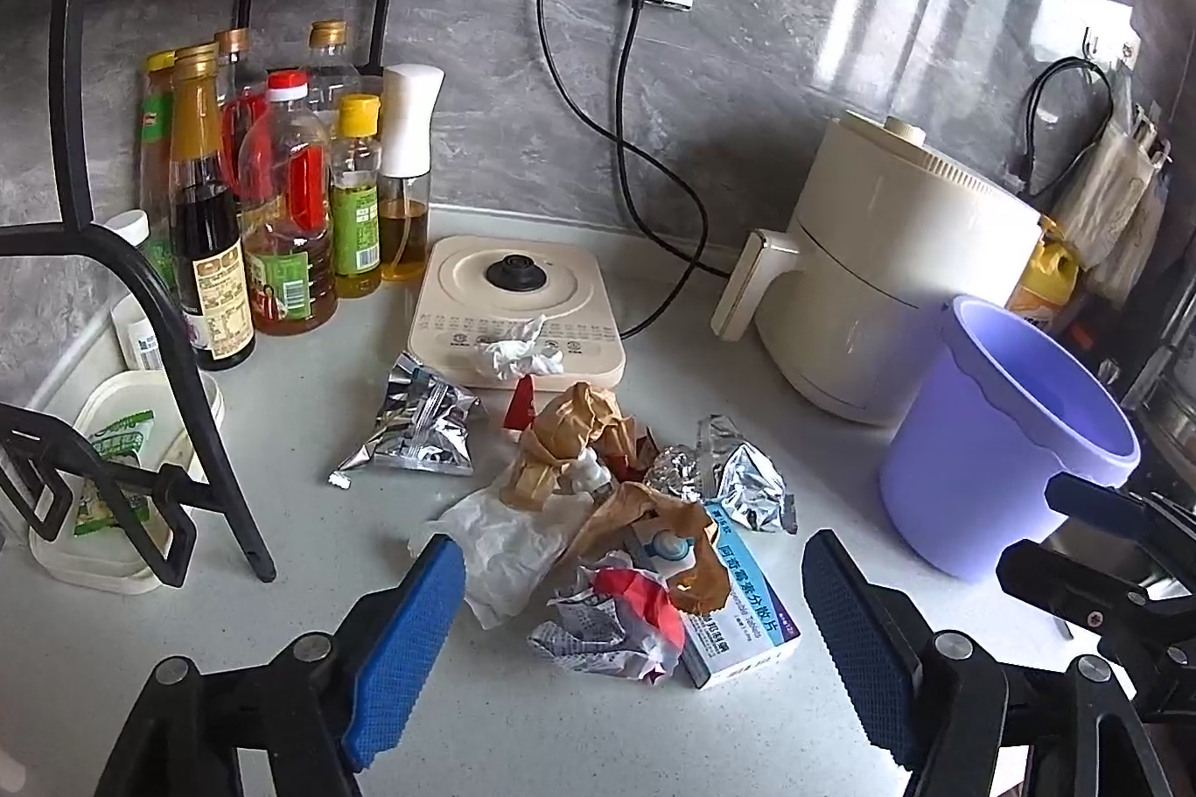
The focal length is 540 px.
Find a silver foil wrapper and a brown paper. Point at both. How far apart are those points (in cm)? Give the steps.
Silver foil wrapper: at (740, 476), depth ≈ 33.0 cm
Brown paper: at (584, 417), depth ≈ 31.0 cm
Gap across the image ≈ 10.2 cm
Depth gap = 33.0 − 31.0 = 2.0 cm
Total distance = √(gap across the image² + depth gap²) = √(10.2² + 2.0²) = 10.4 cm
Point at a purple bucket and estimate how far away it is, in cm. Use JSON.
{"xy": [1007, 413], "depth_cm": 26.3}
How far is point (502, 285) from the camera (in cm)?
45.6
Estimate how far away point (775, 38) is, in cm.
43.6
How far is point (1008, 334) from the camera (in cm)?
37.8
